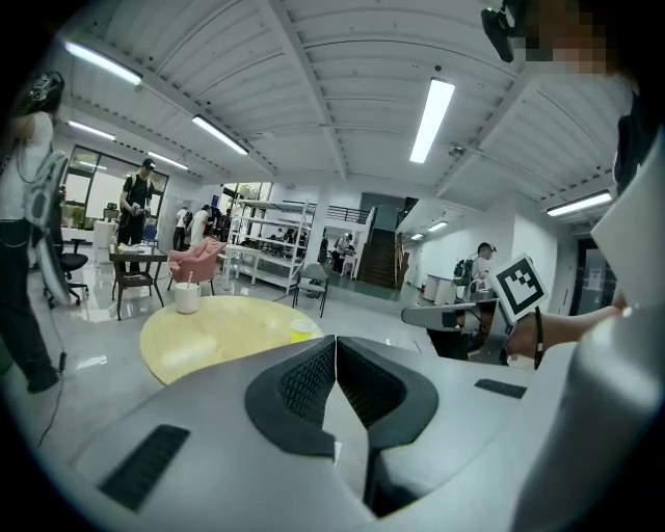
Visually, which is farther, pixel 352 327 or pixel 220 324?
pixel 352 327

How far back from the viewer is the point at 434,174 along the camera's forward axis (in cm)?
242.3

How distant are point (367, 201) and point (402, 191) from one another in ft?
5.109

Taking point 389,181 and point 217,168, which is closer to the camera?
point 389,181

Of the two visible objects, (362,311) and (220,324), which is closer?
(220,324)

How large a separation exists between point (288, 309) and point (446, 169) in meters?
3.240

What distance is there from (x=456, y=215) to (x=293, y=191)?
5.201 metres

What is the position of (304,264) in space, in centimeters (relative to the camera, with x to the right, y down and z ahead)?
(-63.5, 0.7, 347.3)

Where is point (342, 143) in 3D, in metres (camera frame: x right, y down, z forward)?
(0.154, -2.069, 2.313)

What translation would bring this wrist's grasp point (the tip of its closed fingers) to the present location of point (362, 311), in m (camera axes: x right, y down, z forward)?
(0.585, 0.922, 3.031)

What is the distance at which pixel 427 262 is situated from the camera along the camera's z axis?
16.688 ft

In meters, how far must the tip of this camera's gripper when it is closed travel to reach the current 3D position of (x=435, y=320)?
0.148

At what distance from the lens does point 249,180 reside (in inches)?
157.03

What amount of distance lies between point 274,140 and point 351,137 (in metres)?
1.493

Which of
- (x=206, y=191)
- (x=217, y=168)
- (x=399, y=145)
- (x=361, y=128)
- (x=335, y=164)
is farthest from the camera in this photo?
(x=206, y=191)

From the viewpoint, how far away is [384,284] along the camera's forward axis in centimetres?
422.9

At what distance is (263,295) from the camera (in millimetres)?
2663

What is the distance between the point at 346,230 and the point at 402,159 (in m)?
2.437

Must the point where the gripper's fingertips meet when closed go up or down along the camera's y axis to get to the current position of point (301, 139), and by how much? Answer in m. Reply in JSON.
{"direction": "up", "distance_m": 2.289}

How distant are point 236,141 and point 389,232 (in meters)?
4.102

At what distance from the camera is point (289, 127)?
1.991 m

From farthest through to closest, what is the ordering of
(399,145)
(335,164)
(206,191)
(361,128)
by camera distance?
(206,191) > (335,164) > (399,145) > (361,128)

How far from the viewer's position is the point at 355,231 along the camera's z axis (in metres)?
4.351

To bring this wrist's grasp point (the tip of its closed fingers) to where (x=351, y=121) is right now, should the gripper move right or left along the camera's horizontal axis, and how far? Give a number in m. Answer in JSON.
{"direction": "right", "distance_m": 0.249}

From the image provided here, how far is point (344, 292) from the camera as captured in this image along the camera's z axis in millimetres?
3654

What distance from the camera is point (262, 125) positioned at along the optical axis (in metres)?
1.997

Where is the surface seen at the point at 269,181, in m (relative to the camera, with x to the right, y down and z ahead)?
(-1.749, -2.278, 3.853)
